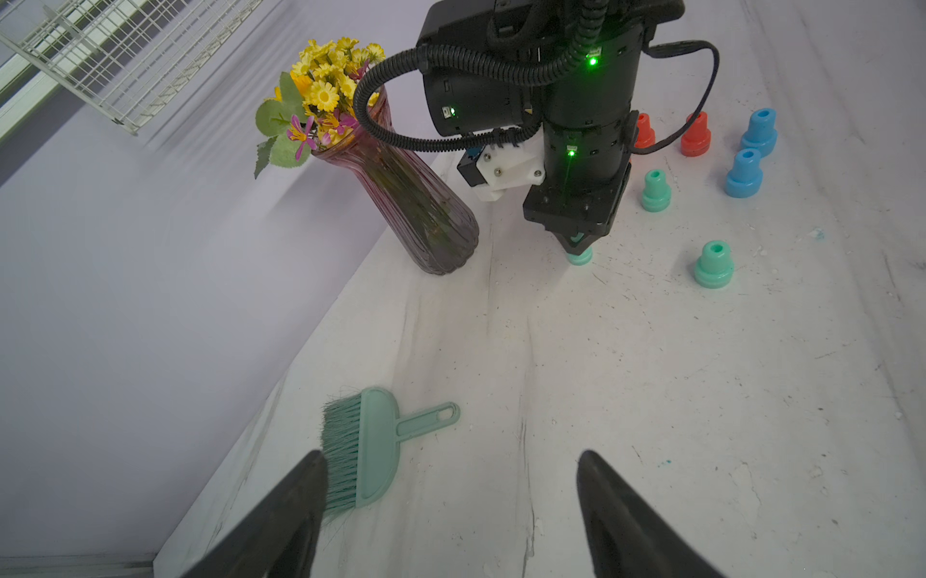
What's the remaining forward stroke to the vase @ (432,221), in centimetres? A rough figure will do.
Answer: About 33 cm.
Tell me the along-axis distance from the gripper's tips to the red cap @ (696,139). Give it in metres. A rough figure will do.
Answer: About 0.31 m.
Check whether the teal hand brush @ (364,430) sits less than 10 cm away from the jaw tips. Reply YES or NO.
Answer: NO.
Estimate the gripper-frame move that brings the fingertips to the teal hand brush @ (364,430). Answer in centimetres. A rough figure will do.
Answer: Left by 11 cm; down by 23 cm; forward by 21 cm.
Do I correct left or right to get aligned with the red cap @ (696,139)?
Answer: Right.
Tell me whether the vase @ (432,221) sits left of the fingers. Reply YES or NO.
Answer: YES.
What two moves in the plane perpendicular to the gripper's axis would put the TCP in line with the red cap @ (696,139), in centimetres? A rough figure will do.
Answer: Right by 25 cm; up by 6 cm.
